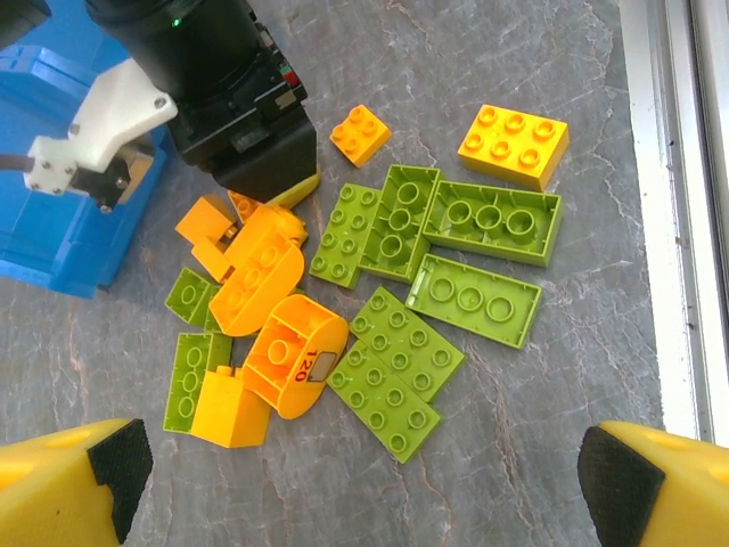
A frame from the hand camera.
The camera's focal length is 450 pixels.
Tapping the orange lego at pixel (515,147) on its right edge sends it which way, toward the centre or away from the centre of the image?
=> toward the centre
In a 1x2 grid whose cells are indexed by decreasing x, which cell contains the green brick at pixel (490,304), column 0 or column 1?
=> column 0
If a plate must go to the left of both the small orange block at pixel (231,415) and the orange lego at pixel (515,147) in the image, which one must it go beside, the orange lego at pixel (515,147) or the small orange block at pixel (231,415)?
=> the small orange block
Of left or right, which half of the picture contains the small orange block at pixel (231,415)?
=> left
